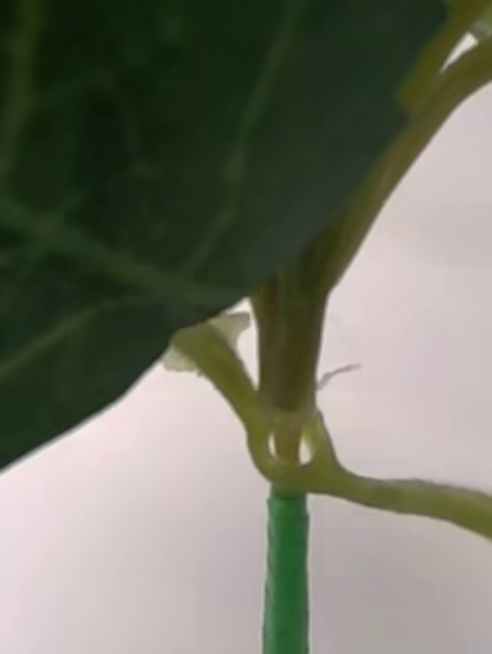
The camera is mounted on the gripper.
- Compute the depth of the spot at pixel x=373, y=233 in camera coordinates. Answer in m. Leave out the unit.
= 0.280
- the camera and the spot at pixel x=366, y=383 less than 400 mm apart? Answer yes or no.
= yes
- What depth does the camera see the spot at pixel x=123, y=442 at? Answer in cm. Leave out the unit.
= 26.4
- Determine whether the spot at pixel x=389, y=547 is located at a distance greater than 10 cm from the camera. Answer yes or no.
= yes
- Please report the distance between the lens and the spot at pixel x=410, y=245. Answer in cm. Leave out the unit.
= 28.1
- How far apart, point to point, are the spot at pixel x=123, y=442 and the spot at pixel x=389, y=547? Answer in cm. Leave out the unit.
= 10.1
